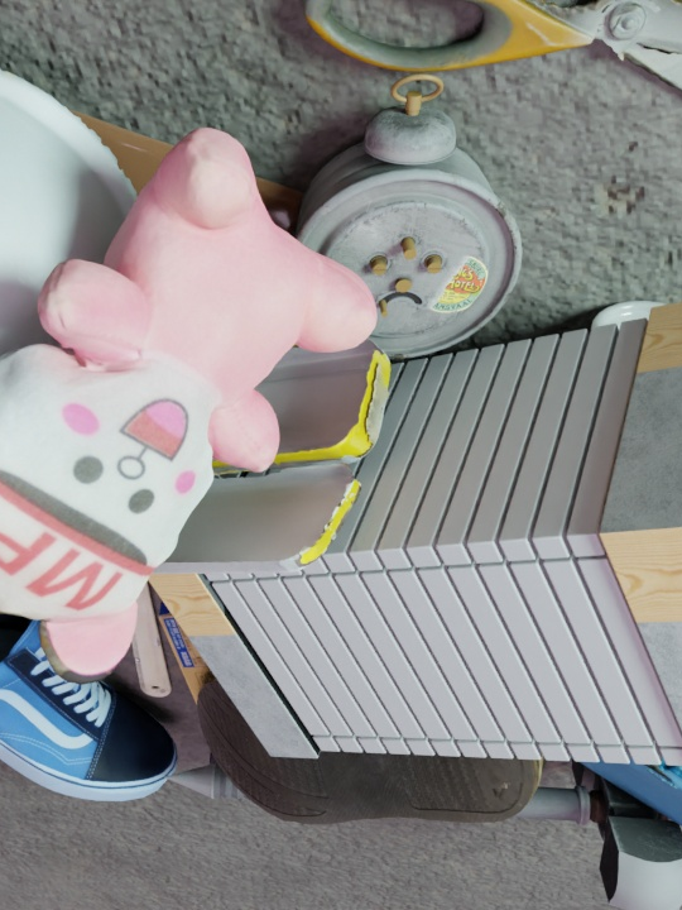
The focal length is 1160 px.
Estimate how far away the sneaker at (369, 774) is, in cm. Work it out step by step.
Edge pixels: (197, 710), (531, 796)
Real size across the line of sight: about 20.6 cm
Apparent size = sqrt((531 - 197)^2 + (796 - 710)^2) = 345 px
Depth = focal length * real size / apparent size = 1160 * 20.6 / 345 = 69.3 cm
